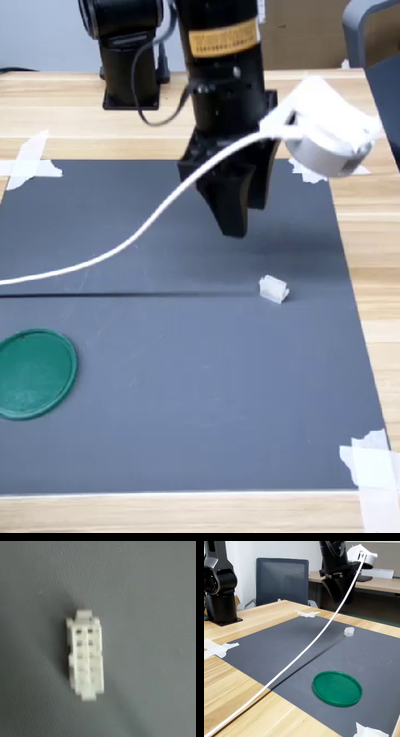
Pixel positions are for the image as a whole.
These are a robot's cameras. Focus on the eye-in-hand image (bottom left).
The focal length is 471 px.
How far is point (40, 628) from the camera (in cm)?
17.9
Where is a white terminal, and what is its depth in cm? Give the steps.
Location: (84, 654)
Edge pixels: (82, 610), (88, 700)
Size in pixels = sqrt((88 - 82)**2 + (700 - 610)**2) = 90 px
Real size ~ 3.4 cm
Distance from the camera = focal length * real size / size in pixels = 471 * 3.4 / 90 = 17.8 cm
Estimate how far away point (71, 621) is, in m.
0.17
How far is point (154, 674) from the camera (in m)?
0.19
